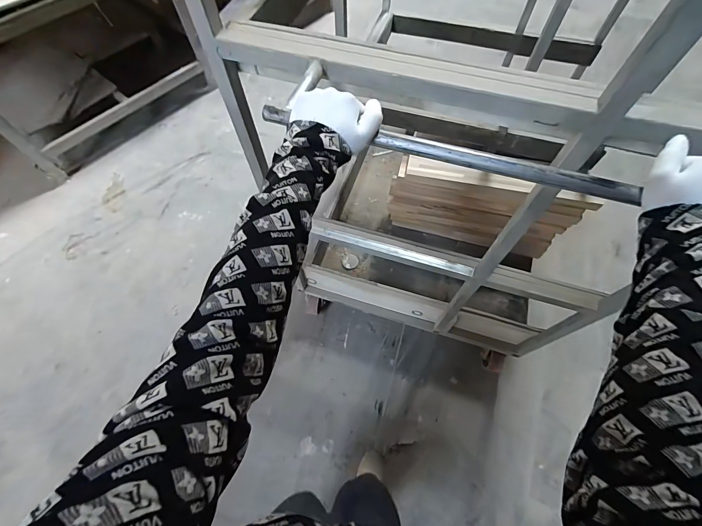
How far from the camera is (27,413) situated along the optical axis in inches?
56.46

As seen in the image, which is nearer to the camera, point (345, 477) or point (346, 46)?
point (346, 46)

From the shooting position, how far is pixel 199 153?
2146 millimetres

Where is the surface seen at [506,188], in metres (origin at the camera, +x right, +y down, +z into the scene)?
(0.516, -0.246, 1.089)

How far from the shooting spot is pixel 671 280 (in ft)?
1.024

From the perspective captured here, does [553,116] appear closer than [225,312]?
No

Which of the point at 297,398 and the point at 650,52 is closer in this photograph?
the point at 650,52

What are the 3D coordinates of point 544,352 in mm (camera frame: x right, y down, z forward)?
(745, 347, 1264)

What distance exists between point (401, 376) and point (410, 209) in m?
0.688

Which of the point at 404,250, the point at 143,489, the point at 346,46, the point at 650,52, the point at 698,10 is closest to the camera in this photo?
the point at 143,489

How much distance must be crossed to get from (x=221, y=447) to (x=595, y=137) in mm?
562

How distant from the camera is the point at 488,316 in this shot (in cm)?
111.6

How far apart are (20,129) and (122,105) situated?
50.5 centimetres

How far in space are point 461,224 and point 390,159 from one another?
539 millimetres

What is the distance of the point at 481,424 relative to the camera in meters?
1.277

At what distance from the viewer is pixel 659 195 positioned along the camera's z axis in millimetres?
342

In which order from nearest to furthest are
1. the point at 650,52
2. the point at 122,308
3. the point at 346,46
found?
the point at 650,52
the point at 346,46
the point at 122,308

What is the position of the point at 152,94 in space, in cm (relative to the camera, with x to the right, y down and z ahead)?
(-122.2, -103.7, 202.1)

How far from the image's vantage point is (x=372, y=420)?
4.227 ft

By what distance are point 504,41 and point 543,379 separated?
1384 mm

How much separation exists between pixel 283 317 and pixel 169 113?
7.590 feet

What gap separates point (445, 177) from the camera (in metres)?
1.140

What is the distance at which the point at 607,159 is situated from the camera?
1.044m
